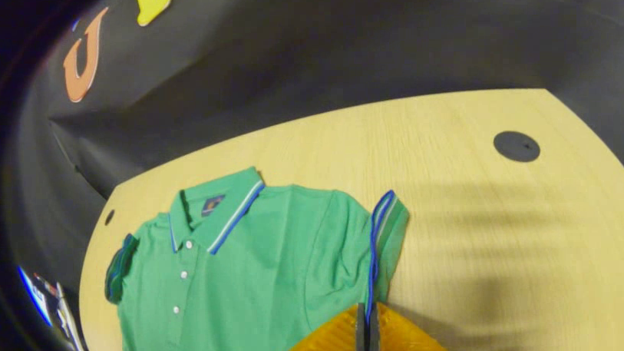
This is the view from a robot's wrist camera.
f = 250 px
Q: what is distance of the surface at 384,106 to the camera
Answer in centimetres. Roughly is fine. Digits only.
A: 33
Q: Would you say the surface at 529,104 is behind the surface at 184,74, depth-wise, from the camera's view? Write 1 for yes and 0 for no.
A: 0
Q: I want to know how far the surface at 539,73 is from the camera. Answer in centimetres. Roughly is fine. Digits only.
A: 22
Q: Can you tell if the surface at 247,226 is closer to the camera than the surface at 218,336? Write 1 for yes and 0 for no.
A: 0
